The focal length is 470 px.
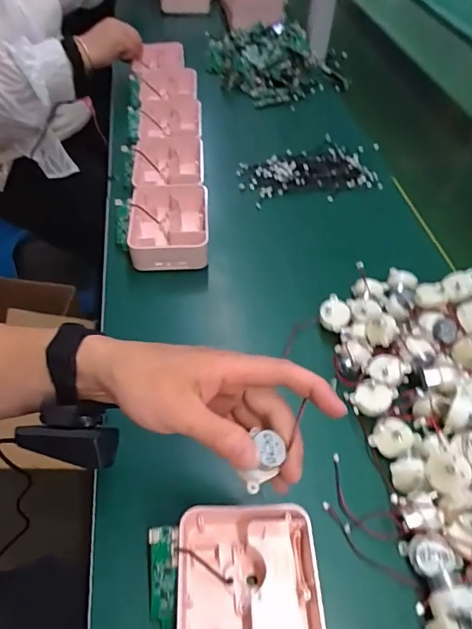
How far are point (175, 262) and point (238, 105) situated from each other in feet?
1.707

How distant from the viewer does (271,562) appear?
0.366 metres

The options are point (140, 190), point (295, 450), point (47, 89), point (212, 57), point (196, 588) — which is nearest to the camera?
point (295, 450)

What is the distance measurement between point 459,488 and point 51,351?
32.6 cm

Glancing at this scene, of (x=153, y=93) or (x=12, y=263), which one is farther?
(x=12, y=263)

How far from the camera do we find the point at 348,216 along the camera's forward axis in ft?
2.453

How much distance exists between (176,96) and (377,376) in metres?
0.610

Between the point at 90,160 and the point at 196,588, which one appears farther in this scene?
the point at 90,160

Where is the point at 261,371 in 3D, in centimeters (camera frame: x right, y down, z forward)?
(1.6, 3.7, 30.4)

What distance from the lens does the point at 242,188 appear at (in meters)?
0.705

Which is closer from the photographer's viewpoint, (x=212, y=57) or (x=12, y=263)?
(x=212, y=57)

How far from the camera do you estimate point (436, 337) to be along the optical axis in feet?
1.535

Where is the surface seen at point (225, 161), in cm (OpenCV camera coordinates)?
(-2.5, -33.4, 102.7)

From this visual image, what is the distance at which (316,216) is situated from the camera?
745 millimetres

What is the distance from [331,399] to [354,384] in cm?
16.7

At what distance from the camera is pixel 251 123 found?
93.4cm

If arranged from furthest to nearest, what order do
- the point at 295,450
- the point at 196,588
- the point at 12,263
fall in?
the point at 12,263, the point at 196,588, the point at 295,450

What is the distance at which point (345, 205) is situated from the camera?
730mm

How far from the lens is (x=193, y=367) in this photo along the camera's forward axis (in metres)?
0.308

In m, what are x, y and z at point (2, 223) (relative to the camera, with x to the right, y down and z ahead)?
(-0.571, -0.223, 1.122)

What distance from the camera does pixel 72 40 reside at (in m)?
0.813

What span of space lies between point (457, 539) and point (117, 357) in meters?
0.294

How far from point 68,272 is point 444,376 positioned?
104.4 centimetres
